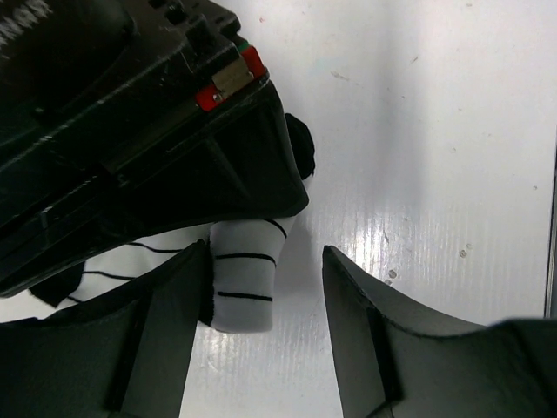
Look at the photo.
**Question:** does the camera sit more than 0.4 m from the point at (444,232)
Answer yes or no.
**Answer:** No.

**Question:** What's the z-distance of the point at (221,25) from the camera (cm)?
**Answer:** 8.5 cm.

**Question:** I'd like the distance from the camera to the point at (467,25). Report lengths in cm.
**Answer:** 17.4 cm.

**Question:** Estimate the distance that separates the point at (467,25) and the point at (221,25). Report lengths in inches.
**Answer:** 6.0 in.

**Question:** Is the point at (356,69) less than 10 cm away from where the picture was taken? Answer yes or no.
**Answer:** No.

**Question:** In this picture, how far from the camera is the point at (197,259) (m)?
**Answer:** 0.132 m.

